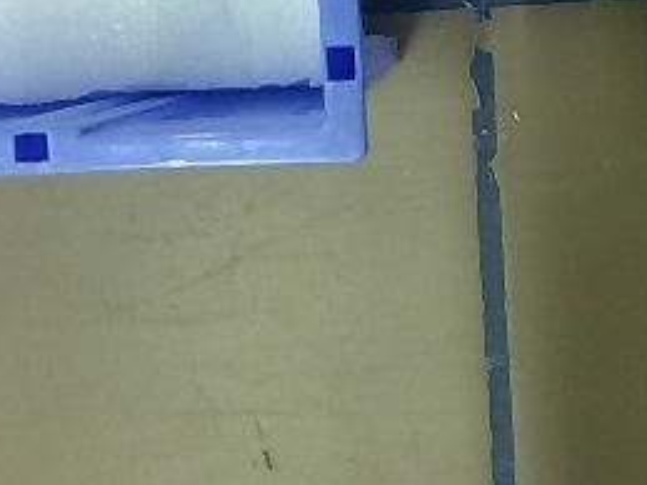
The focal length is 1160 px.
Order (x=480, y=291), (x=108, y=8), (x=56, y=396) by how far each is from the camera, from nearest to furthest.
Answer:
(x=108, y=8)
(x=480, y=291)
(x=56, y=396)

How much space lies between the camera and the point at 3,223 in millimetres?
513

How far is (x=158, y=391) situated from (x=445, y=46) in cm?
19.5

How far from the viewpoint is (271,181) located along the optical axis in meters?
0.494

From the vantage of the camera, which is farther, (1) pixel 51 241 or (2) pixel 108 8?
(1) pixel 51 241

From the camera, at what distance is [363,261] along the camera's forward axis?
1.626 ft

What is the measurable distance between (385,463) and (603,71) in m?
0.194

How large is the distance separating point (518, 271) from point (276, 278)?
104mm

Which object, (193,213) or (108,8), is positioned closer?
(108,8)

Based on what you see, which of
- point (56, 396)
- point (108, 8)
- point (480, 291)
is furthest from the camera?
point (56, 396)

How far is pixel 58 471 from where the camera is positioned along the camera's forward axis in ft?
1.745

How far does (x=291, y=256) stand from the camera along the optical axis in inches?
19.66

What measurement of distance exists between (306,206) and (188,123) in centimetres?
12.1

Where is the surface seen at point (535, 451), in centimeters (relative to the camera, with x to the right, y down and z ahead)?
(9.2, 9.0, 50.1)

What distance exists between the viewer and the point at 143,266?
0.509m

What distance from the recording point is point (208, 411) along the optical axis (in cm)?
51.7

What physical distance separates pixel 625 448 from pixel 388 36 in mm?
204

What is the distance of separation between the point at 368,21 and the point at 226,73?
6.5cm

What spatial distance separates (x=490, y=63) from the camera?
472 millimetres

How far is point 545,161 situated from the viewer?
0.477 meters

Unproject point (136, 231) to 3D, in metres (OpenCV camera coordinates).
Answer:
(-0.079, -0.005, 0.506)

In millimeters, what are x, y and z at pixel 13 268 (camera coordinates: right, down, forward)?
(-132, 11, 517)
